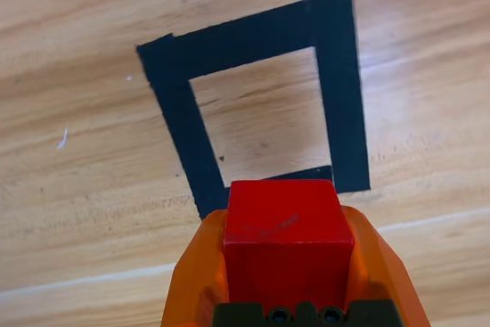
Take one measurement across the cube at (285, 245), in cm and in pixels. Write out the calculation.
Actual size ≈ 3.9 cm
Endpoints: (224, 245), (354, 245)
Size in pixels = 354 − 224 = 130 px
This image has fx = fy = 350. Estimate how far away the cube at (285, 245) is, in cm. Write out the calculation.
Depth = focal length × actual size ÷ size in pixels = 350 × 3.9 ÷ 130 = 10.5 cm
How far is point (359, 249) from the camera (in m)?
0.11
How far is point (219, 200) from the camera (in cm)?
20.8
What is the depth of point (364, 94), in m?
0.17
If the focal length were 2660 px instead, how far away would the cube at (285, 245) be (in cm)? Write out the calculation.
Depth = focal length × actual size ÷ size in pixels = 2660 × 3.9 ÷ 130 = 79.8 cm
